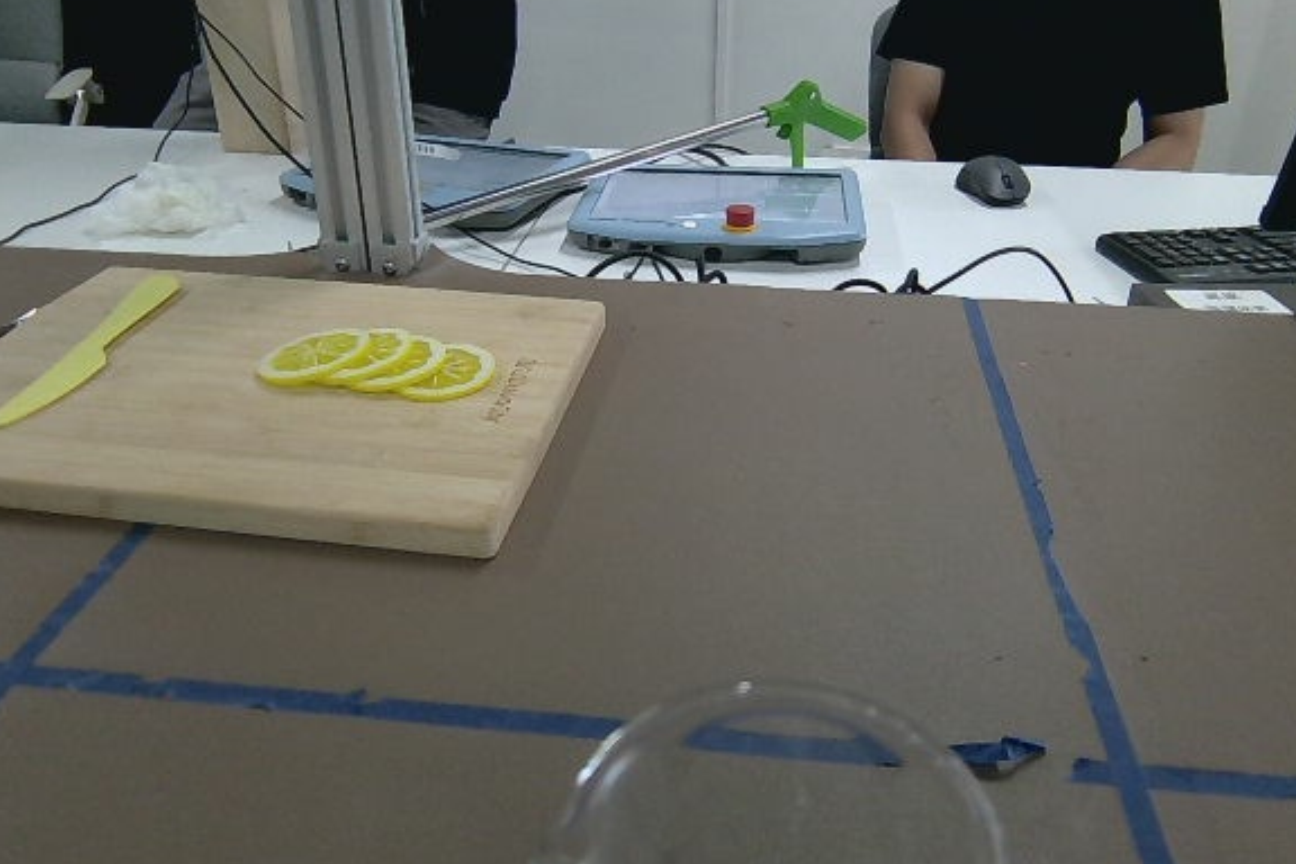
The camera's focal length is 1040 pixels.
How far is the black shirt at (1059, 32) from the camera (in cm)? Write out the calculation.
Actual size ≈ 49.5 cm
Opposite edges: (892, 26), (1221, 39)
Apparent size = √((1221 - 892)² + (39 - 26)²) = 329 px
Distance from the camera = focal length · actual size / apparent size = 1040 · 49.5 / 329 = 156.5 cm
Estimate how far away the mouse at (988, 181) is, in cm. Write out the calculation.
Actual size ≈ 8.1 cm
Opposite edges: (957, 181), (1029, 181)
Apparent size = 1029 - 957 = 72 px
Distance from the camera = focal length · actual size / apparent size = 1040 · 8.1 / 72 = 117.0 cm
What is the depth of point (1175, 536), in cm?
46.4
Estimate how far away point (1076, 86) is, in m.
1.609
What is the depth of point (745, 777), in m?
0.332
